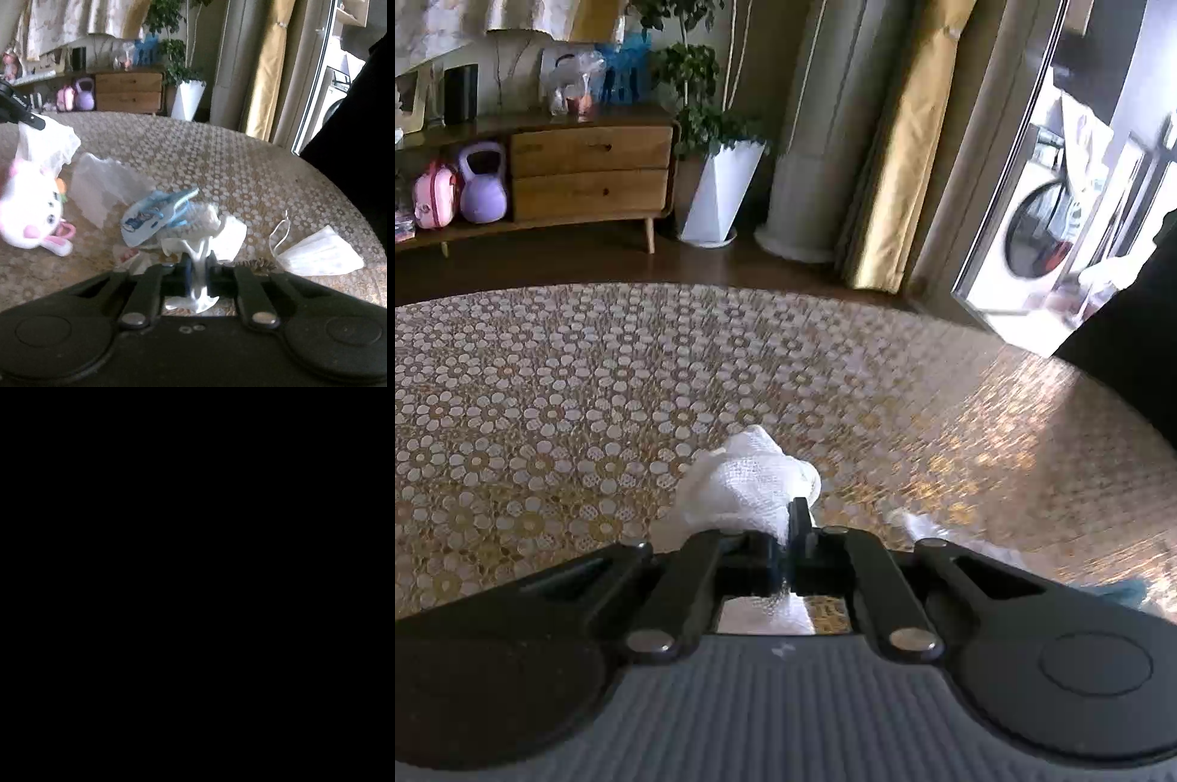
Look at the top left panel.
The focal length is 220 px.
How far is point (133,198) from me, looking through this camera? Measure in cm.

The depth is 31.8 centimetres.

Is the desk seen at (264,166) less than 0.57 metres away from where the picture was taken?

Yes

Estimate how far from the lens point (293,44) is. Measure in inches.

43.0 inches or so.

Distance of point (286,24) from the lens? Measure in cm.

Its depth is about 102.8 centimetres.

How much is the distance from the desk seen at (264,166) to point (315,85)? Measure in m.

Around 1.183 metres.

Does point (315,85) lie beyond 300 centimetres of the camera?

No

